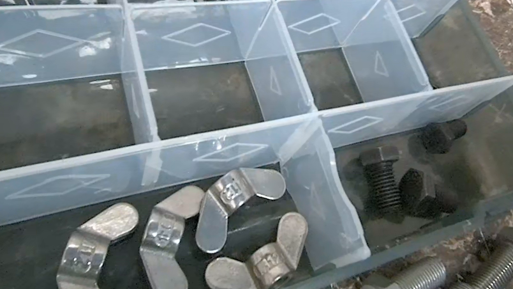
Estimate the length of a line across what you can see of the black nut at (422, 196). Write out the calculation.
True size ≈ 3.3 cm
Edge pixels: (401, 180), (444, 213)
Size in pixels = sqrt((444 - 401)^2 + (213 - 180)^2) = 54 px
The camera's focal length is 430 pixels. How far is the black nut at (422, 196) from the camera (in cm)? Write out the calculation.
Depth = focal length * true size / size in pixels = 430 * 3.3 / 54 = 26.3 cm
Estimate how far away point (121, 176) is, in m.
0.182
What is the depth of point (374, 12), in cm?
26.0
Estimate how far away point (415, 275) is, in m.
0.227
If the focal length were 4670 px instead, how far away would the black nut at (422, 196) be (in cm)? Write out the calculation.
Depth = focal length * true size / size in pixels = 4670 * 3.3 / 54 = 285.4 cm
